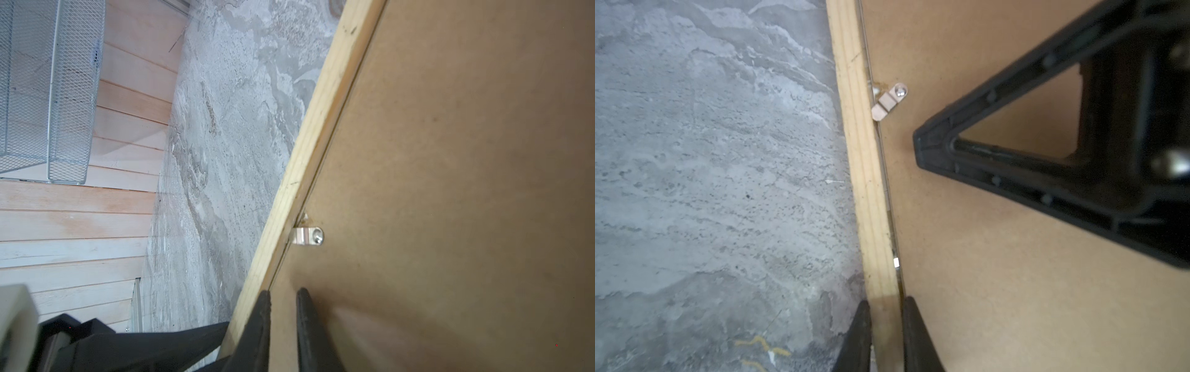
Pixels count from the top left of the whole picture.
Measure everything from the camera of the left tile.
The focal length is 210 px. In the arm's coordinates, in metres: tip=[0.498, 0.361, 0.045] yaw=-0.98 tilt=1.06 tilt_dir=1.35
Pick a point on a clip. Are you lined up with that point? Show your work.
Clip: pixel (308, 236)
Where the gripper would land, going straight down: (295, 297)
Gap right in the picture: about 0.011 m
Gap up in the picture: about 0.026 m
Picture right, in the arm's axes = (cos(yaw), sin(yaw)) = (cos(-0.98), sin(-0.98)) = (0.557, -0.830)
Picture up, in the arm's axes = (-sin(yaw), cos(yaw)) = (0.830, 0.557)
Move = gap right * picture right + gap up * picture up = 0.011 * (0.557, -0.830) + 0.026 * (0.830, 0.557) = (0.028, 0.005) m
New position = tip + move = (0.498, 0.361) + (0.028, 0.005) = (0.526, 0.366) m
Length of the move = sqrt(0.028^2 + 0.005^2) = 0.028 m
Lined up (within 0.02 m)? 0.028 >= 0.02, so no
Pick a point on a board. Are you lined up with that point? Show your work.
Board: pixel (451, 161)
Where the gripper would land, going straight down: (295, 297)
Gap right in the picture: about 0.067 m
Gap up in the picture: about 0.046 m
Picture right, in the arm's axes = (cos(yaw), sin(yaw)) = (cos(-0.98), sin(-0.98)) = (0.557, -0.830)
Picture up, in the arm's axes = (-sin(yaw), cos(yaw)) = (0.830, 0.557)
Move = gap right * picture right + gap up * picture up = 0.067 * (0.557, -0.830) + 0.046 * (0.830, 0.557) = (0.075, -0.030) m
New position = tip + move = (0.498, 0.361) + (0.075, -0.030) = (0.573, 0.331) m
Length of the move = sqrt(0.075^2 + (-0.030)^2) = 0.081 m
Lined up (within 0.02 m)? 0.081 >= 0.02, so no
